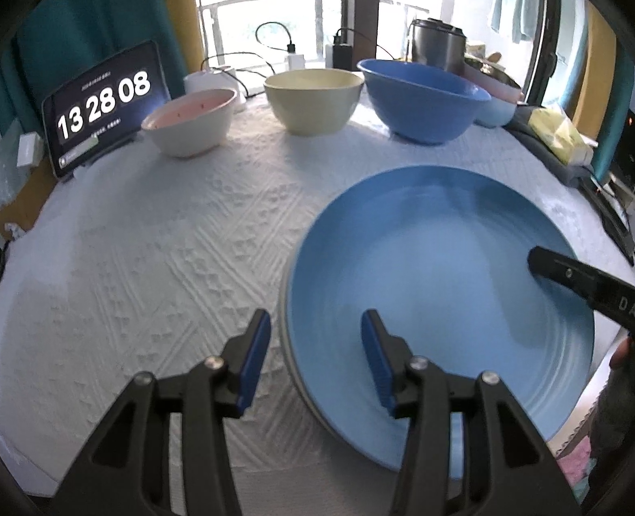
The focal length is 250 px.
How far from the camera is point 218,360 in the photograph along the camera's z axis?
0.077 metres

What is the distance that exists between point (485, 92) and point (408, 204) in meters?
0.216

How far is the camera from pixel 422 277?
14.8 cm

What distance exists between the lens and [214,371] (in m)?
0.072

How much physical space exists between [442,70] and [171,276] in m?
0.427

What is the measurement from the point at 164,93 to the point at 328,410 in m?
0.467

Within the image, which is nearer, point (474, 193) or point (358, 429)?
point (358, 429)

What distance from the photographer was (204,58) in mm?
311

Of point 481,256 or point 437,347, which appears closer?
point 437,347

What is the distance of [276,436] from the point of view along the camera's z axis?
4.06 inches

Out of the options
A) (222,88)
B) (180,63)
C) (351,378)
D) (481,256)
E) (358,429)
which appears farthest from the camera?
(180,63)

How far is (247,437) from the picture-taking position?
10.2 centimetres

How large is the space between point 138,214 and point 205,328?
0.483 ft

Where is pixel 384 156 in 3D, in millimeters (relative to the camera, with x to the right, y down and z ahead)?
(72, -108, 243)

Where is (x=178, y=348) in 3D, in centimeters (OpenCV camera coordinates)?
(-8.5, 5.6, 12.8)

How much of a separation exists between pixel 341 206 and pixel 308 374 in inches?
4.01

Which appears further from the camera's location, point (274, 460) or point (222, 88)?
point (222, 88)

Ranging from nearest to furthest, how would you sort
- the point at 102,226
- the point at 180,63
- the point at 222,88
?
the point at 102,226 < the point at 222,88 < the point at 180,63

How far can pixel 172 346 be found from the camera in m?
0.128

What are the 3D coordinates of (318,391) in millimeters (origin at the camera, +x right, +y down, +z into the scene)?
(1, 56, 94)

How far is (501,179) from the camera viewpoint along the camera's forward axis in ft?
0.746

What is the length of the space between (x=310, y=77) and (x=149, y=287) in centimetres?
31.4

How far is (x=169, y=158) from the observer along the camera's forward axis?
0.823 ft
